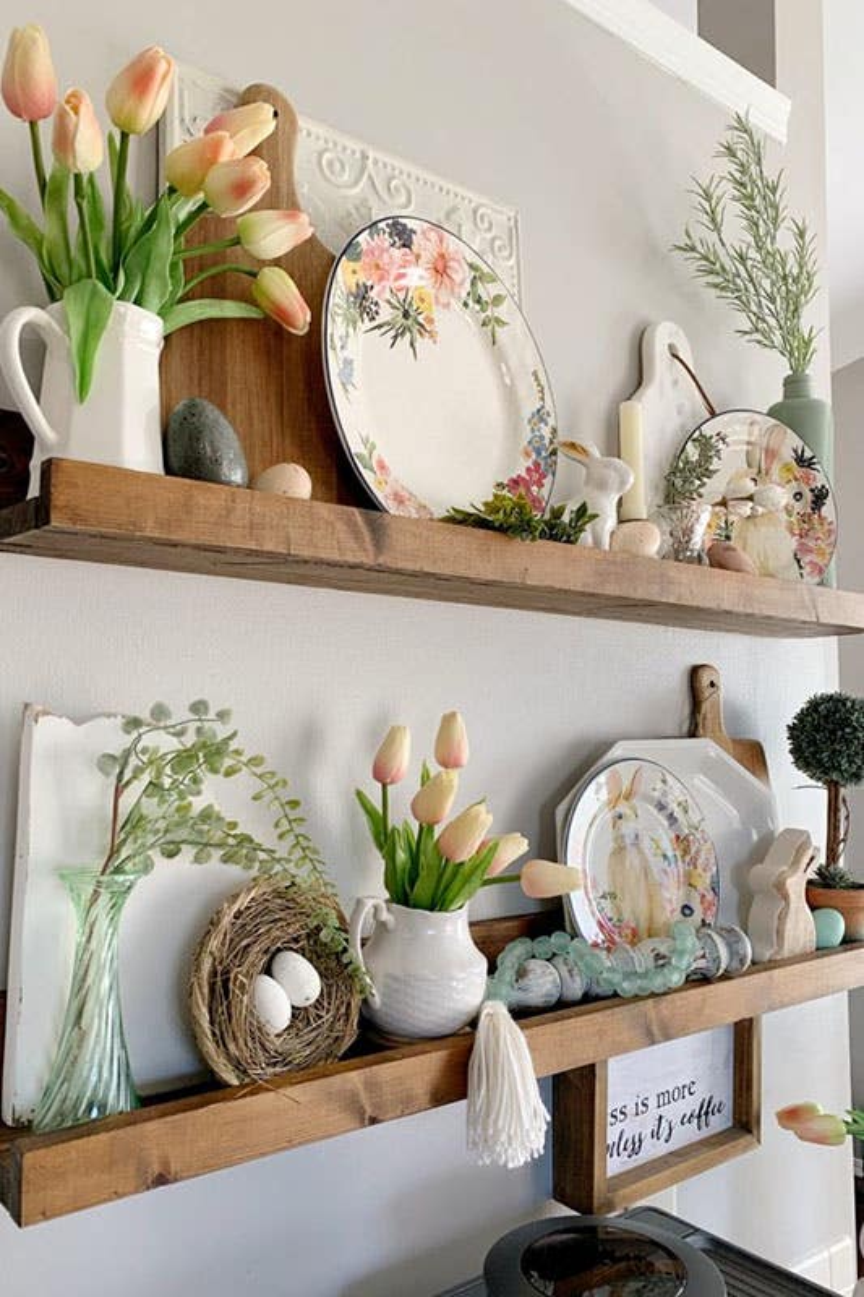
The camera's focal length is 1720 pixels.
<question>Length of the plate with pink flowers @ 435,372 (longest side)?
Options: 0.27 m | 0.55 m</question>
<answer>0.27 m</answer>
<question>Measured side to side, is the greenery sprig @ 757,253 larger than 0.28 m?
Options: Yes | No</question>
<answer>No</answer>
<question>From end to end, how long is the white tassel?
Options: 0.25 m | 0.81 m | 0.14 m | 0.45 m</question>
<answer>0.14 m</answer>
